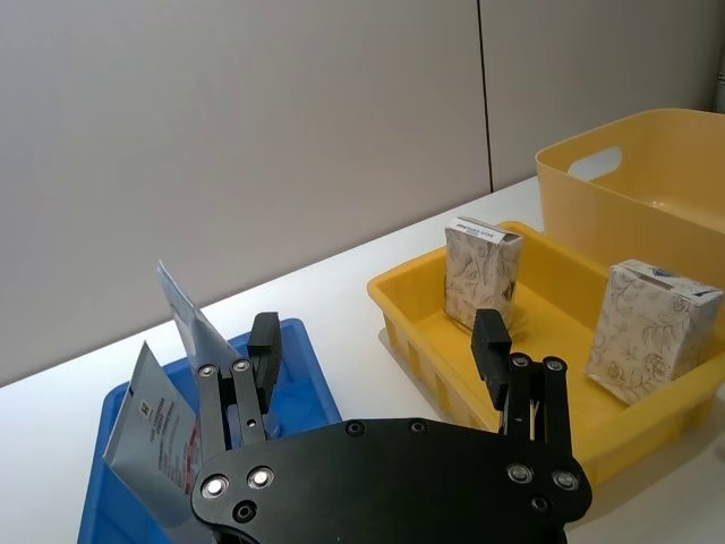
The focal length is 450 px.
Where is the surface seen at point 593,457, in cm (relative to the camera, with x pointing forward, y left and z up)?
(24.3, -12.7, -10.1)

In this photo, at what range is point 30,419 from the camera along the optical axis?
446mm

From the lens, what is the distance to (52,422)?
0.440 meters

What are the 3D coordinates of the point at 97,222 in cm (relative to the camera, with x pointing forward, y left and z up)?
(46.0, 27.4, 5.2)

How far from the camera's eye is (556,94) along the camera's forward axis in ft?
2.191

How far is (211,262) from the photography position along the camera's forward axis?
0.541 meters

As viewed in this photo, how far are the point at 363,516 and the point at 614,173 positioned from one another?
0.570 meters

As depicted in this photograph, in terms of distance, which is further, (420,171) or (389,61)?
(420,171)

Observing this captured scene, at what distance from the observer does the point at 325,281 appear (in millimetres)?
572

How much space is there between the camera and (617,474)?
0.304 m

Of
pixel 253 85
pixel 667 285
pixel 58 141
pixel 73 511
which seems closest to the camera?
pixel 667 285

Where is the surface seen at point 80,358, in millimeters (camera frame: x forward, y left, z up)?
(512, 325, -99)

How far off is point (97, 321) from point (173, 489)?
0.368m

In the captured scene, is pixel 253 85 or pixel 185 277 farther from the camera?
pixel 185 277

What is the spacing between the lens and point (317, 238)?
1.963 feet

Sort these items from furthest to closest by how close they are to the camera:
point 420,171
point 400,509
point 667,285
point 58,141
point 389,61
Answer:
point 420,171 → point 389,61 → point 58,141 → point 667,285 → point 400,509

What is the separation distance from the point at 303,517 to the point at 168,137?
1.443ft

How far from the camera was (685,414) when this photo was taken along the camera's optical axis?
30.0 cm

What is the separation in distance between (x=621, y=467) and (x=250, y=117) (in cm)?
45.9

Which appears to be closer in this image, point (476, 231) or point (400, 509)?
point (400, 509)

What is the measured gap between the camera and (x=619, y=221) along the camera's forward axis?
1.218 ft

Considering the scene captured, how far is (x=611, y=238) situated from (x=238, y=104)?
38.6 centimetres

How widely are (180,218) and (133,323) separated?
0.472 feet
